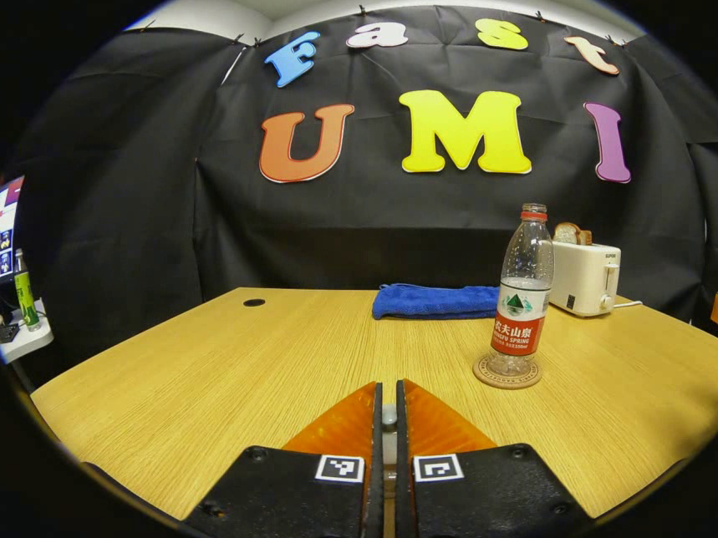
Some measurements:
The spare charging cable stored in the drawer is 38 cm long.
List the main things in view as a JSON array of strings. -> ["plastic bottle", "round coaster", "blue cloth", "white toaster", "bread", "table", "black curtain", "colourful letters", "gripper", "green bottle"]
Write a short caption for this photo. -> Robot gripper facing a tabletop scene
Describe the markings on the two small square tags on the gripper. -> Black-and-white blocky fiducial patterns
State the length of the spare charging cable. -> The spare charging cable is 38 cm long.
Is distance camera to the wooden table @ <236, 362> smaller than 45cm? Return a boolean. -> True
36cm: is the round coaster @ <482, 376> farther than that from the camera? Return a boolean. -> False
